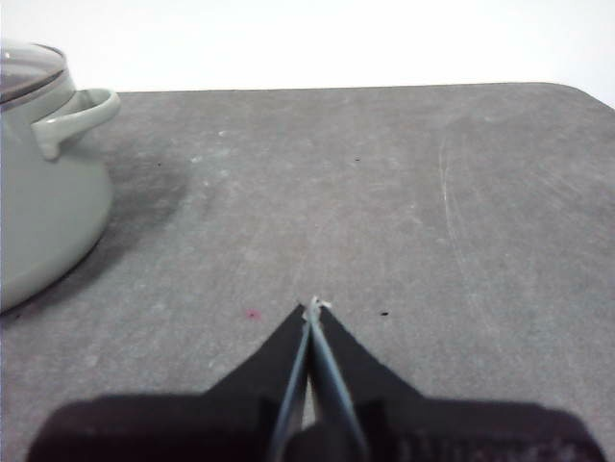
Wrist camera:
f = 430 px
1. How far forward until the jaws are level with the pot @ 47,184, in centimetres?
15.6 cm more.
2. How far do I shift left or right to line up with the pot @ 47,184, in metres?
0.171 m left, more or less.
